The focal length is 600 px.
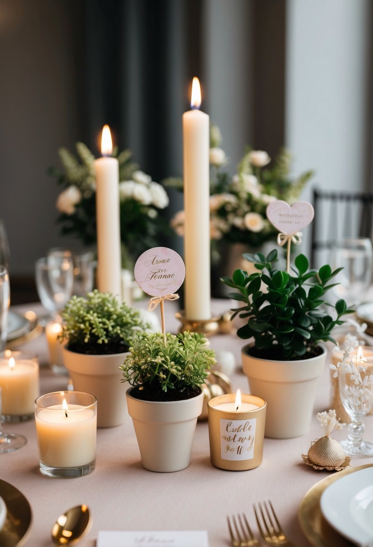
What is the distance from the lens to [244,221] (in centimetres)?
160

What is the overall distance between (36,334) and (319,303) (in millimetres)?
737

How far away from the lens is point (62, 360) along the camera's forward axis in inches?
45.6

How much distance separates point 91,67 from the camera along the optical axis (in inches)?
164

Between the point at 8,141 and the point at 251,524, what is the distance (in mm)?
4190

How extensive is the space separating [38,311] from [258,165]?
81 cm

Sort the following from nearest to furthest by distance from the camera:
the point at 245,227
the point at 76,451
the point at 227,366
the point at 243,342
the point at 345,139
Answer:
the point at 76,451 < the point at 227,366 < the point at 243,342 < the point at 245,227 < the point at 345,139

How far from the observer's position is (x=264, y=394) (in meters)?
0.84

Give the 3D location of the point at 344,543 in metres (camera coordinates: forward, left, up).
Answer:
(0.56, -0.15, -0.25)

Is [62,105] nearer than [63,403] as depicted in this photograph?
No

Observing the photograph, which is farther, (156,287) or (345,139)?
(345,139)

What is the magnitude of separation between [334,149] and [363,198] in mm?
1033

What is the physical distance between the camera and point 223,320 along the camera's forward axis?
138cm

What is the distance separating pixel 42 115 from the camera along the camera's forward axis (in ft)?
14.4

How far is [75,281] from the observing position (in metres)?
1.43

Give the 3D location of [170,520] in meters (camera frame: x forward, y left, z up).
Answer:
(0.64, 0.02, -0.26)

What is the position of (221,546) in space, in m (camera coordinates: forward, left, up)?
(0.58, -0.03, -0.27)

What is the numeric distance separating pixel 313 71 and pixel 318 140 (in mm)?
397

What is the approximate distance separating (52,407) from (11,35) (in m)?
4.09

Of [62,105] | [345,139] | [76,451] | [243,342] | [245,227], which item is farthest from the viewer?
[62,105]

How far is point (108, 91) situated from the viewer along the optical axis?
408 cm

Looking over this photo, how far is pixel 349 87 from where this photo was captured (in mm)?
3576

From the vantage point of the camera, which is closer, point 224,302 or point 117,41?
point 224,302
